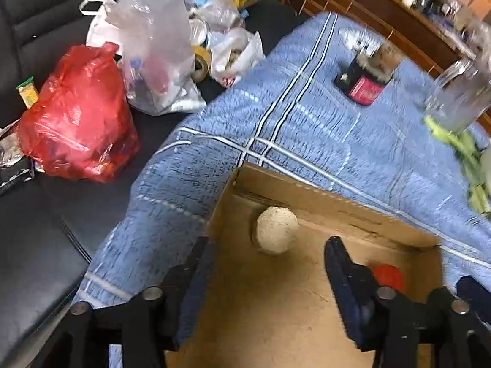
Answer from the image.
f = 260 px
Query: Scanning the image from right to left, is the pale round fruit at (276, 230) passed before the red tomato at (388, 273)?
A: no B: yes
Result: A
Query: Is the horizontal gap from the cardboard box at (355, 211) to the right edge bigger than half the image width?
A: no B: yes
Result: A
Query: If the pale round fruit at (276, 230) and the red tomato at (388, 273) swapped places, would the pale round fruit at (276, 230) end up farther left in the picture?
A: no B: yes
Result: A
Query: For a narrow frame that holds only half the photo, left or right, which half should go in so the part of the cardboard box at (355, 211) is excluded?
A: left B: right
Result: A
